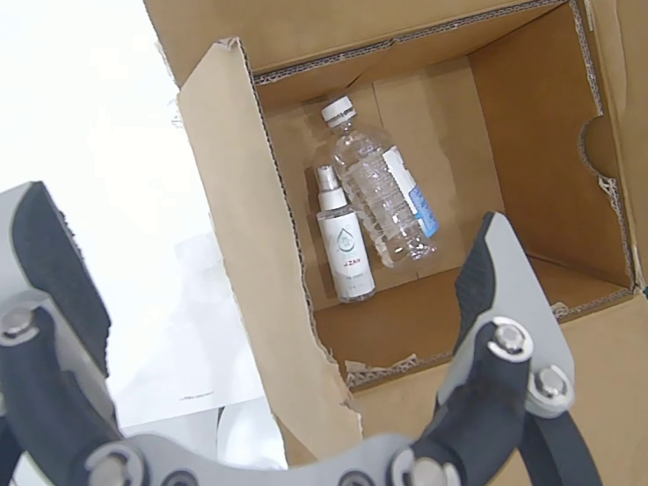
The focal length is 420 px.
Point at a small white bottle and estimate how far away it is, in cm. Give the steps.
Location: (353, 277)
Opposite edges: (323, 164), (359, 300)
Size in pixels = √((359 - 323)² + (300 - 164)²) = 141 px
Actual size ≈ 14.0 cm
Distance = focal length · actual size / size in pixels = 420 · 14.0 / 141 = 41.7 cm
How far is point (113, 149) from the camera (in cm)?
43.5
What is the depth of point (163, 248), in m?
0.445
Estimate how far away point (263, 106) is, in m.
0.388
